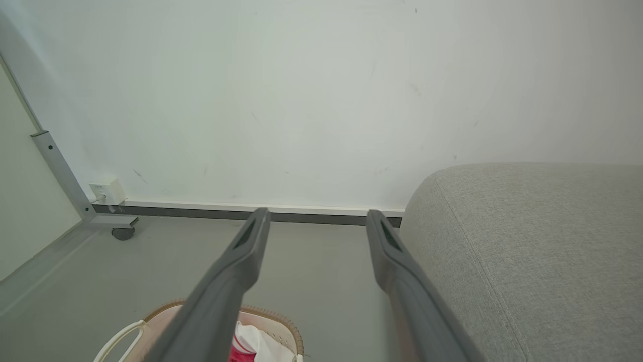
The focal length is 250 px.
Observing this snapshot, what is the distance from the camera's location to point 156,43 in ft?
2.000

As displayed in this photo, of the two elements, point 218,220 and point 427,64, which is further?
point 218,220

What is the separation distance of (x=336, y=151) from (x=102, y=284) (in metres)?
0.765

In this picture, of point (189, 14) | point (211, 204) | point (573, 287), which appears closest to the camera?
point (573, 287)

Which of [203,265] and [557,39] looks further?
[203,265]

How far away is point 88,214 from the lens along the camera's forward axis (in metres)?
0.795

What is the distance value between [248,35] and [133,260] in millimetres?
731

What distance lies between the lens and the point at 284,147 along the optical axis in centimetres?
71.6

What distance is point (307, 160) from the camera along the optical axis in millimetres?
730

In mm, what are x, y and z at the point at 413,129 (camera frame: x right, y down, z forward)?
(242, -183, 637)

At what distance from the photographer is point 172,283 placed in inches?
26.29

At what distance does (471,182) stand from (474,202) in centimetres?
5.5

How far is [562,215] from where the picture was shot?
0.270 metres

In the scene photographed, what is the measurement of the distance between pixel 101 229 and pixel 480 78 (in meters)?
1.276

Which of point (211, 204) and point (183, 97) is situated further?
point (211, 204)

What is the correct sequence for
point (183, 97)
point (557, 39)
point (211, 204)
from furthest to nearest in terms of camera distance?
1. point (211, 204)
2. point (183, 97)
3. point (557, 39)

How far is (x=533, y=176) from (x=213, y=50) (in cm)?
71.7

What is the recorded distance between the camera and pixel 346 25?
0.536 metres

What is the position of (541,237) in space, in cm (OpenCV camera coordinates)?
(23.9, 4.1, 25.5)

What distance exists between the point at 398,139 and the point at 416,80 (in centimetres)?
14.5

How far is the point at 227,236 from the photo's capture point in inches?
32.53

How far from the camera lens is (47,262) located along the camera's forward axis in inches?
27.41

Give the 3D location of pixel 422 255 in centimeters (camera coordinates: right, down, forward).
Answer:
(15.4, 8.4, 36.8)
